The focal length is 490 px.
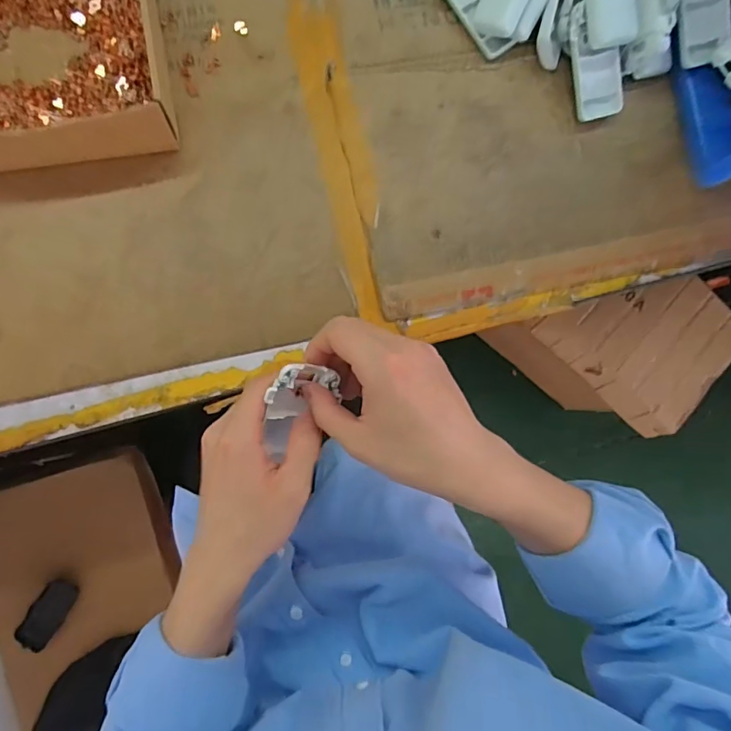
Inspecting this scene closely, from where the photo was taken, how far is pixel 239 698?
1.193 ft

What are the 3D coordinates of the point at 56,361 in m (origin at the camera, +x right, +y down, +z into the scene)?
(-0.266, -0.003, 0.410)

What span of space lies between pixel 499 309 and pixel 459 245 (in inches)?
2.77

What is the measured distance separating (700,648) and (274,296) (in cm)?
39.0

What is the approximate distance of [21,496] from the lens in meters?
0.738

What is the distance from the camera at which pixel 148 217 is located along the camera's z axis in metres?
0.426

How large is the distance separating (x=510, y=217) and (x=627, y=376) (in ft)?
2.013

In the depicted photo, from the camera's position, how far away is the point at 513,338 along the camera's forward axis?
1.178 m

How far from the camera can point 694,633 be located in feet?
1.042

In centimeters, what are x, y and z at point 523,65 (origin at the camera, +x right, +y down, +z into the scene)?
(14.6, -27.8, 47.5)

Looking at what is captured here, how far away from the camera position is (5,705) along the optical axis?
0.667 m

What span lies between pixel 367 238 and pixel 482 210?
11.1cm

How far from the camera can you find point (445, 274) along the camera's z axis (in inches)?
17.94

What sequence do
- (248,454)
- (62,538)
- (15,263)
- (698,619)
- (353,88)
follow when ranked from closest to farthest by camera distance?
(248,454), (698,619), (15,263), (353,88), (62,538)

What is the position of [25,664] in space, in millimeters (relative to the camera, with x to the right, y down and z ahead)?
(-511, 448, 700)

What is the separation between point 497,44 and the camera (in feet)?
1.526

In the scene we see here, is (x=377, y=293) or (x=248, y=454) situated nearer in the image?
(x=248, y=454)

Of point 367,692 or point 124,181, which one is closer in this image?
point 367,692

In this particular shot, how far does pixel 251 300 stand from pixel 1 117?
9.72 inches

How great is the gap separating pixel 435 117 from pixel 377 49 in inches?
3.17

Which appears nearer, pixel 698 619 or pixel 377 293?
pixel 698 619

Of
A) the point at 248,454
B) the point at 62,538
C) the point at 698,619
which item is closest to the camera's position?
the point at 248,454

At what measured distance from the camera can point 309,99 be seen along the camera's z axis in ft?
1.464
